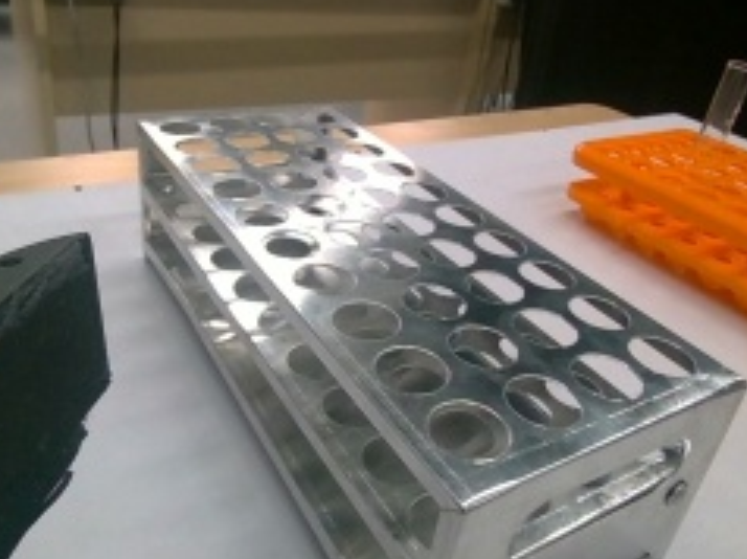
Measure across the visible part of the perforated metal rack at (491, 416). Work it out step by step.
Real size ≈ 12.0 cm
Edge pixels: (298, 498), (485, 215)
Size in the image = √((485 - 298)² + (498 - 215)²) = 339 px
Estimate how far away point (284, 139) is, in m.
0.311
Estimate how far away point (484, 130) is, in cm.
66.5
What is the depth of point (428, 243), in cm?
23.6
